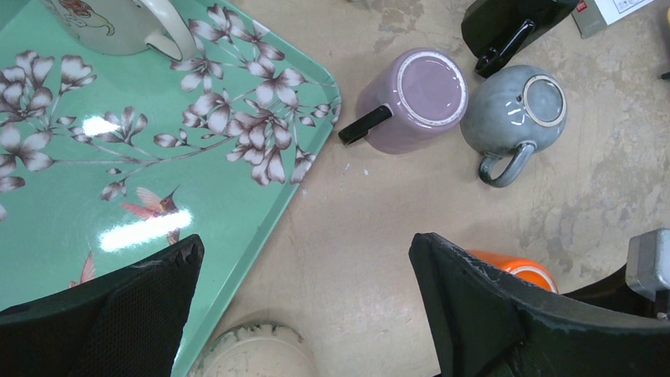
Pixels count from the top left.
**Question:** Which piece, right or left, would the handle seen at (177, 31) land in if the picture were sliced top to bottom at a point between the handle and the mug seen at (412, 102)?
[a] left
[b] right
**Answer:** a

**Question:** Is the mug's center x pixel coordinate less than the handle's?
[a] no
[b] yes
**Answer:** a

